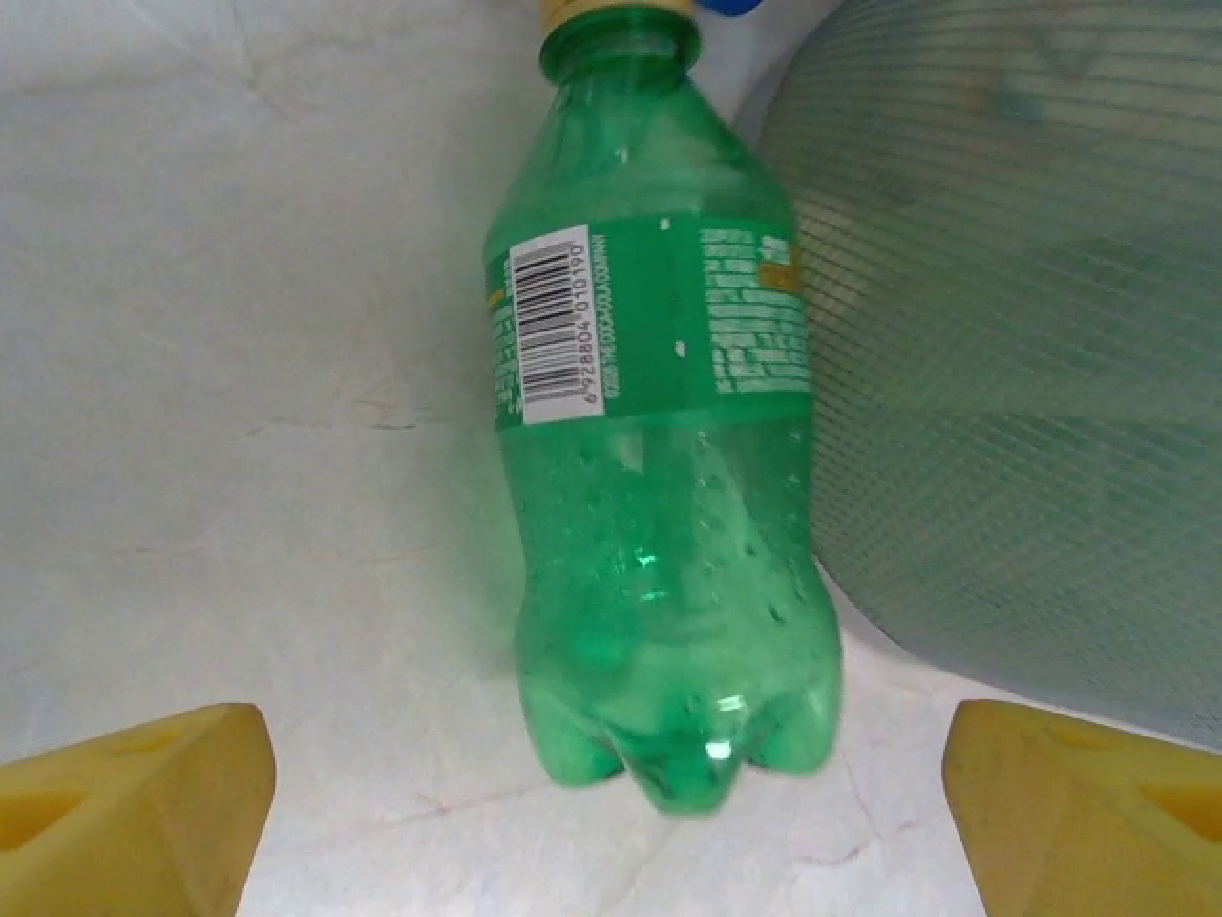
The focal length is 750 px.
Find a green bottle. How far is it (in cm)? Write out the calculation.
Location: (659, 476)
Edge pixels: (496, 417), (810, 390)
Size in pixels = √((810 − 496)² + (417 − 390)²) = 315 px
Actual size ≈ 5.7 cm
Depth = focal length × actual size / size in pixels = 750 × 5.7 / 315 = 13.6 cm
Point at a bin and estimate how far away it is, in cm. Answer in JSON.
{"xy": [1012, 344], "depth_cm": 12.2}
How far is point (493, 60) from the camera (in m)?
0.172
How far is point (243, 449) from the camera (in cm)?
14.1
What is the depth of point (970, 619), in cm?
16.2
